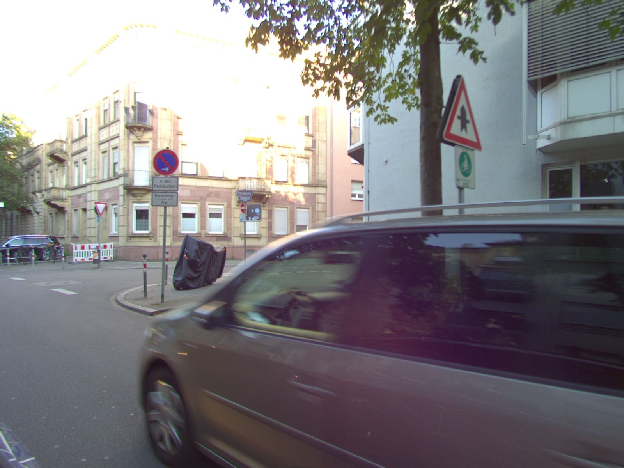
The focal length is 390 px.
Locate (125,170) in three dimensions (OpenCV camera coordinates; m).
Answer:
(-11.26, -3.73, 23.26)

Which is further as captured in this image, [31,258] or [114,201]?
[114,201]

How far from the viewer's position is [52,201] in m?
29.1

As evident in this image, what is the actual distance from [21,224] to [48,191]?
1347 centimetres

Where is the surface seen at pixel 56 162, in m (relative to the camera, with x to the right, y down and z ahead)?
(-20.51, -5.57, 30.79)

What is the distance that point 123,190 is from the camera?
2330 centimetres

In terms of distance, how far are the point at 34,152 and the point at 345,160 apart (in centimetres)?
2953

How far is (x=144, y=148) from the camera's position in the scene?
23.2 m

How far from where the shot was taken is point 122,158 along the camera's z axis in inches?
918

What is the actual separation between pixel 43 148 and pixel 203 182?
2019cm

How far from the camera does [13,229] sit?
140 ft

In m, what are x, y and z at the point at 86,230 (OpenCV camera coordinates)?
(-15.89, -0.25, 27.10)

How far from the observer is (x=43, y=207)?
34.0 meters

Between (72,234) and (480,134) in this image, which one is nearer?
(480,134)

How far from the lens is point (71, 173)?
2973 cm

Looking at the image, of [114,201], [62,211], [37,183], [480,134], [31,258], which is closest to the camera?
[480,134]

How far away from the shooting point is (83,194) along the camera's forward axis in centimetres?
2801

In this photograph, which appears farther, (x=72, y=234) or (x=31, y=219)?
(x=31, y=219)

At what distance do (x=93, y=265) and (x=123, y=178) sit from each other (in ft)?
17.3

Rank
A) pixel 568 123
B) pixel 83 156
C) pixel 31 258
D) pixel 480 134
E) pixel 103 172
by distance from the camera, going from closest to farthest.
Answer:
1. pixel 480 134
2. pixel 568 123
3. pixel 31 258
4. pixel 103 172
5. pixel 83 156

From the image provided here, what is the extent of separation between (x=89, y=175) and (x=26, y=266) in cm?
819

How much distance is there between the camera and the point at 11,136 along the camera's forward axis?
33.4m

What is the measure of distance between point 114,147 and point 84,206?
6.23 meters
